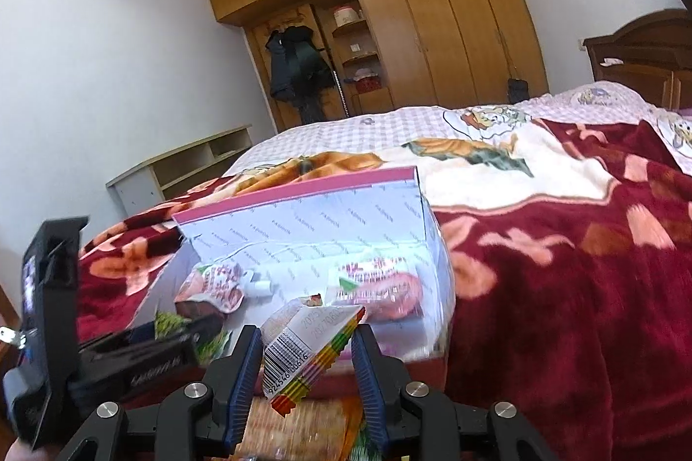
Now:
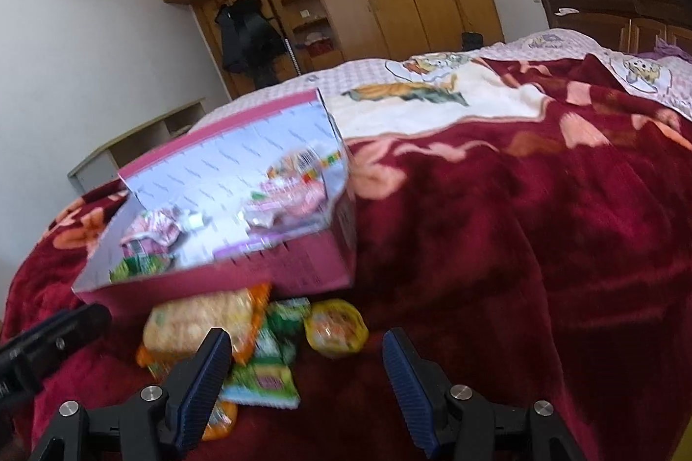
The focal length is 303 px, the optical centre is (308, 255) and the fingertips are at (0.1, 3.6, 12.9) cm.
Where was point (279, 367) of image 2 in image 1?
out of view
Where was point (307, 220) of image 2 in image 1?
[407, 329]
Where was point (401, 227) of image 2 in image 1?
[491, 337]
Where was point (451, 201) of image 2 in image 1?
[541, 315]
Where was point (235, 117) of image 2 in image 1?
[318, 182]
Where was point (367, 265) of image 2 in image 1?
[456, 373]
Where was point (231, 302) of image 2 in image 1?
[321, 414]
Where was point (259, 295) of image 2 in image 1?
[353, 411]
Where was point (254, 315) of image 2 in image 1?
[347, 431]
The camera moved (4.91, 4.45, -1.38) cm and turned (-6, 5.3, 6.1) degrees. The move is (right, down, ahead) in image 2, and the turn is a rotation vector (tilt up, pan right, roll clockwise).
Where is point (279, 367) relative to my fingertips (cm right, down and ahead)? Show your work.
Match in image 1: out of view, so can't triangulate
Depth by eye ≈ 15.2 cm
Right of the camera ≈ -1.5 cm
Down from the camera ≈ 5.9 cm
Offset = (right, down, depth) − fingertips = (-1.5, 5.9, 15.2) − (0.1, 3.6, 12.9) = (-1.6, 2.3, 2.3) cm
Between the fingers? no
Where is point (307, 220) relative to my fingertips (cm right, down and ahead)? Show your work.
Match in image 1: (407, 329)
Lens distortion: small
Corrected for the turn = (407, 329) rotated by (6, -5.3, -6.1) degrees = (381, 286)
Shift in x = 381 − 307 = 74 px
Pixels from centre = 381 − 308 = 73 px
Depth = (focal length × move right − pixels from centre × move ahead) ÷ shift = (303 × 4.91 − 73 × (-1.38)) ÷ 74 = (1487.73 − (-100.74)) ÷ 74 = 1588.47 ÷ 74 = 21.5 cm
Right of the camera = (x − centre x) × depth ÷ focal length = (307 − 308) × 21.5 ÷ 303 = -0.1 cm
Down from the camera = (y − centre y) × depth ÷ focal length = (220 − 255) × 21.5 ÷ 303 = -2.5 cm
Offset = (right, down, depth) − fingertips = (-0.1, -2.5, 21.5) − (0.1, 3.6, 12.9) = (-0.2, -6.1, 8.6) cm
Between the fingers? no
